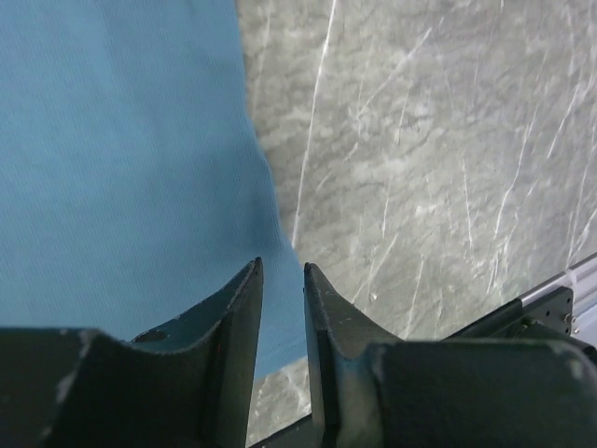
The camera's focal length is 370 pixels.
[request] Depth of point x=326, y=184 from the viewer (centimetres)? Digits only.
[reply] 25.1
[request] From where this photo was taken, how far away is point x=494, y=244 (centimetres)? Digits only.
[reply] 34.9
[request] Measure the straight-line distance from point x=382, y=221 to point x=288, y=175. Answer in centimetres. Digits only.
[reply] 8.8
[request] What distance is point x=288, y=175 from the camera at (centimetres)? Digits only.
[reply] 23.7
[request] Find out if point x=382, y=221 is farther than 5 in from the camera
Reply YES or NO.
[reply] YES
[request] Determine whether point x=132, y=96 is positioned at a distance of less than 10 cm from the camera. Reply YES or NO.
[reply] NO
